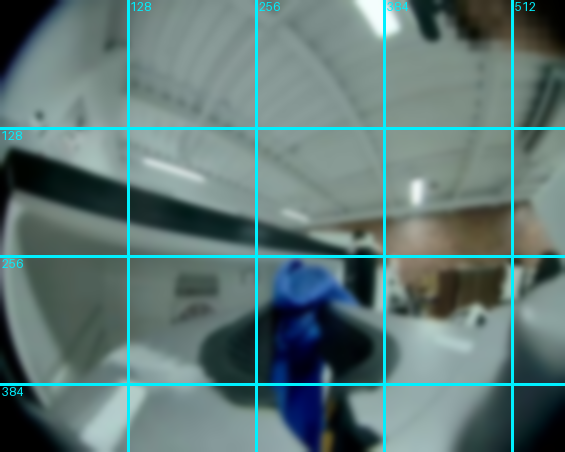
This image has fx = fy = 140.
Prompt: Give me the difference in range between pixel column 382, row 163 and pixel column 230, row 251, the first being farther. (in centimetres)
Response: 190.8 cm

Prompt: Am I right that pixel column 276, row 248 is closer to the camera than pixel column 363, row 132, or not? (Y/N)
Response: Y

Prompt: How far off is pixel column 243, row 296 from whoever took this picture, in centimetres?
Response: 32.2 cm

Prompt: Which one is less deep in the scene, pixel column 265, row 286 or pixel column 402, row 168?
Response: pixel column 265, row 286

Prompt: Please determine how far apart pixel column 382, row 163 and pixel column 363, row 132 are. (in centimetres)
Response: 90.2 cm

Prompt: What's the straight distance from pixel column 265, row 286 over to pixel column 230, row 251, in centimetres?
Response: 30.1 cm

